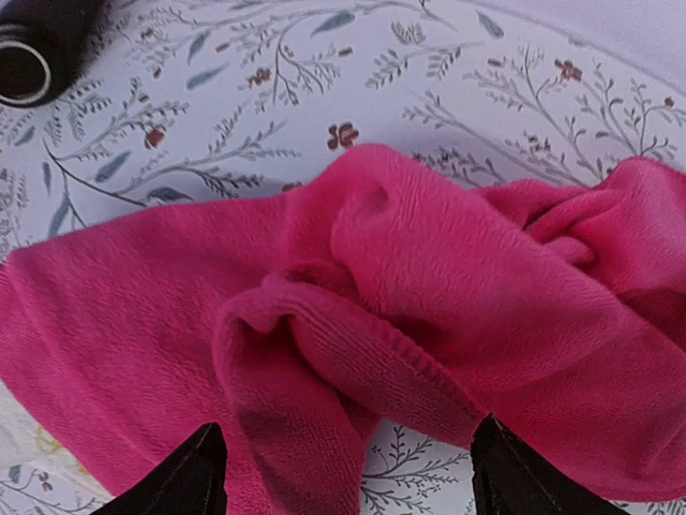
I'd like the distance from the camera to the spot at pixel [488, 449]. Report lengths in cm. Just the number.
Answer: 7.8
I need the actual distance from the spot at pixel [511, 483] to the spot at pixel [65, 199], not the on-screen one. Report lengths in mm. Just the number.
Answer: 273
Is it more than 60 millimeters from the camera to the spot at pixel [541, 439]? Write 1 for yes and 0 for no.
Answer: 1
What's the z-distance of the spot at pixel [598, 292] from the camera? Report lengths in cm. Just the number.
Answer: 10.3
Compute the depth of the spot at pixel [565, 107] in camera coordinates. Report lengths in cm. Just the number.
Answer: 16.5
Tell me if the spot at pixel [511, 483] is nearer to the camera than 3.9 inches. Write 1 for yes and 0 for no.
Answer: 1
